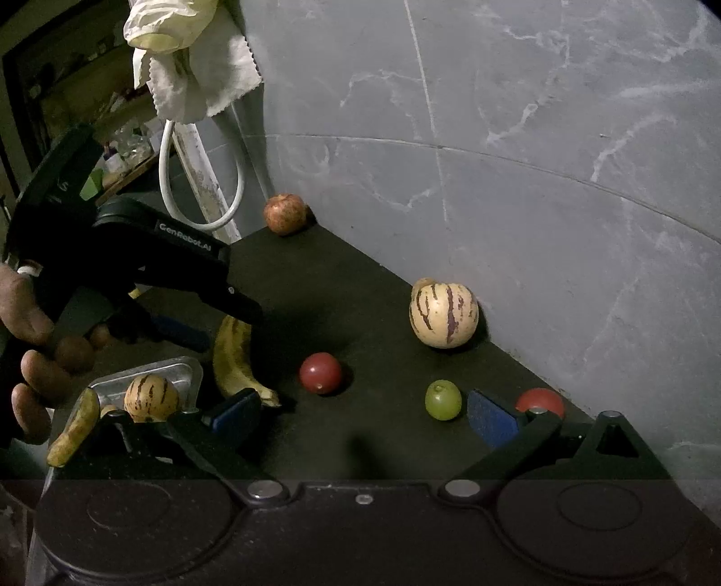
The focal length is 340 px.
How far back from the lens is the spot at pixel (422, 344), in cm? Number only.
26.9

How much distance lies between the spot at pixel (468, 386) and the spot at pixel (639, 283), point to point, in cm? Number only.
13.9

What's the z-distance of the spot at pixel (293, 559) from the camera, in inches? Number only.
1.5

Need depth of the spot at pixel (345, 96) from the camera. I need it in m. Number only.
0.254

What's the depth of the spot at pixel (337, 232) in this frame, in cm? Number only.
44.3

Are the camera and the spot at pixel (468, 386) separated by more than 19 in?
no

